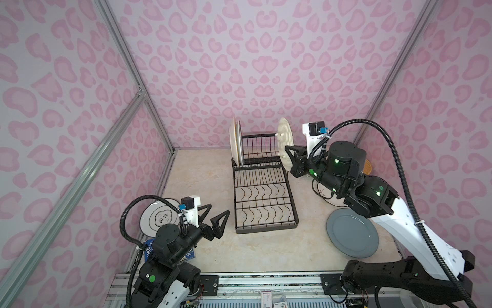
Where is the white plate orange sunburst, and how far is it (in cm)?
(241, 152), 92.4 cm
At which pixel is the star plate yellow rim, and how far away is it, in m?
(233, 132), 0.725 m
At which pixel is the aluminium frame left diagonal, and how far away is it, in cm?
(64, 207), 53.6 cm
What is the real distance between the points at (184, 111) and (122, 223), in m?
0.757
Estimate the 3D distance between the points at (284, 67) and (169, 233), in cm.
83.3
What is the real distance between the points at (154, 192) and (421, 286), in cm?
114.0
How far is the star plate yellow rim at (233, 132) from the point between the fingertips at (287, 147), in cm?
23.9
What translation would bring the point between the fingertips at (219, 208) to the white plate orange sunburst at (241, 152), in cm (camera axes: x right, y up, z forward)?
5.9, 20.6, 26.0
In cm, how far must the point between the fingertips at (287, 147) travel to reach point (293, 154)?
3.1
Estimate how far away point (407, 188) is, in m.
0.415
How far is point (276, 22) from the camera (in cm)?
77.2
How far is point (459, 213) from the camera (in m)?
0.652
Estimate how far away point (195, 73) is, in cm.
90.7
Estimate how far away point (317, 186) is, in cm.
102.7
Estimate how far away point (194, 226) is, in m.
0.577
